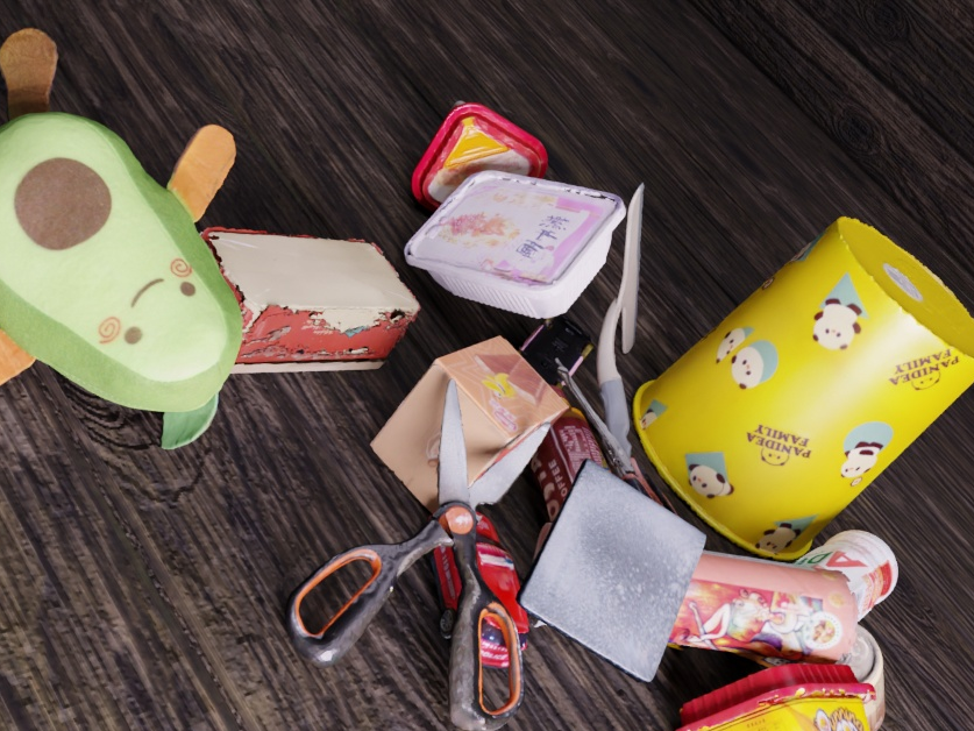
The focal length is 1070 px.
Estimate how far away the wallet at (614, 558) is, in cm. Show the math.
Opposite edges: (652, 499), (583, 645)
Physical size ≈ 10.2 cm
Apparent size = √((652 − 583)² + (645 − 499)²) = 161 px
Distance = focal length × physical size / apparent size = 1070 × 10.2 / 161 = 67.8 cm
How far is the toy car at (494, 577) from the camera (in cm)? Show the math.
Opposite edges: (477, 516), (507, 661)
Physical size ≈ 9.8 cm
Apparent size = √((507 − 477)² + (661 − 516)²) = 148 px
Distance = focal length × physical size / apparent size = 1070 × 9.8 / 148 = 70.9 cm
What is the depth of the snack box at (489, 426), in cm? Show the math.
Opposite edges: (398, 479), (526, 360)
Physical size ≈ 12.7 cm
Apparent size = √((526 − 398)² + (479 − 360)²) = 175 px
Distance = focal length × physical size / apparent size = 1070 × 12.7 / 175 = 77.7 cm
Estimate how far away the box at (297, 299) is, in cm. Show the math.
Opposite edges: (202, 233), (419, 310)
Physical size ≈ 16.9 cm
Apparent size = √((419 − 202)² + (310 − 233)²) = 230 px
Distance = focal length × physical size / apparent size = 1070 × 16.9 / 230 = 78.6 cm
